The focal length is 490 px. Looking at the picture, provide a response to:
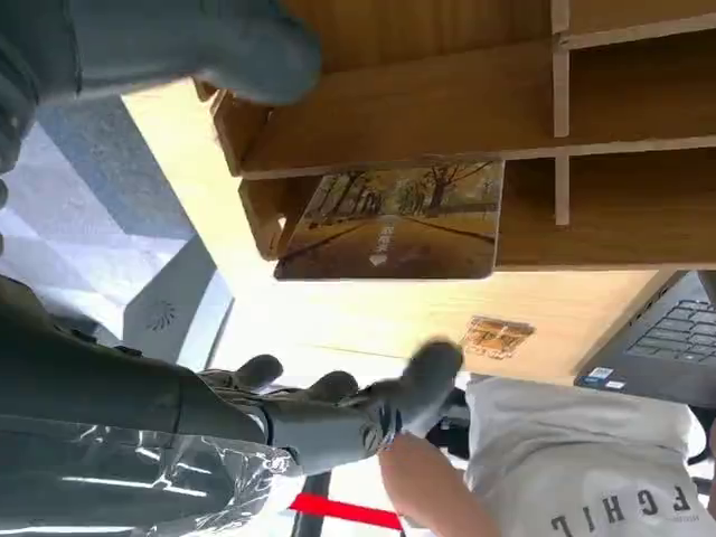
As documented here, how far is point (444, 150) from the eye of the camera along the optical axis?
14.1cm

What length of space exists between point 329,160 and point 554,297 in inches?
12.55

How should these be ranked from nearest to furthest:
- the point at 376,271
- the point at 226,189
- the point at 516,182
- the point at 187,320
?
the point at 376,271 < the point at 516,182 < the point at 226,189 < the point at 187,320

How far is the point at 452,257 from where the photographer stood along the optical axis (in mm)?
112

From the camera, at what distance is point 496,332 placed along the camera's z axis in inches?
19.54

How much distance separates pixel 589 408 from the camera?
2.509 ft

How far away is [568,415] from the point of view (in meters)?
0.768

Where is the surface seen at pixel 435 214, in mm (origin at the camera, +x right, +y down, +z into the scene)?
(20, -14, 125)

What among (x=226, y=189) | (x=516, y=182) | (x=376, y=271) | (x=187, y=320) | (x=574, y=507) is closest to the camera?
(x=376, y=271)

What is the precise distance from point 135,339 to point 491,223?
4.429ft

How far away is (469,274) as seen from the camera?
0.107 metres

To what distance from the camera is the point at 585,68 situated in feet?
0.481

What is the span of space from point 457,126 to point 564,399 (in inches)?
29.19

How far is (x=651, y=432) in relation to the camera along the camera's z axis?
75.9cm

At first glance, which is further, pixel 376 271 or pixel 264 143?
pixel 264 143

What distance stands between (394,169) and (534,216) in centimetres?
4.7

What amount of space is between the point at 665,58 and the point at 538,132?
0.144 feet

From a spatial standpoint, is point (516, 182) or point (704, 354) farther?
point (704, 354)

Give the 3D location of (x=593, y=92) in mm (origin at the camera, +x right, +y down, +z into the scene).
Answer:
(66, -49, 139)

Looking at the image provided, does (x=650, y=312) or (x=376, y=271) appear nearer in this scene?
(x=376, y=271)

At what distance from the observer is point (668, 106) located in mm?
128

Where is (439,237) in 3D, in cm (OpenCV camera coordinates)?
(1.9, -0.7, 11.8)

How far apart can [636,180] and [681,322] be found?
0.301m
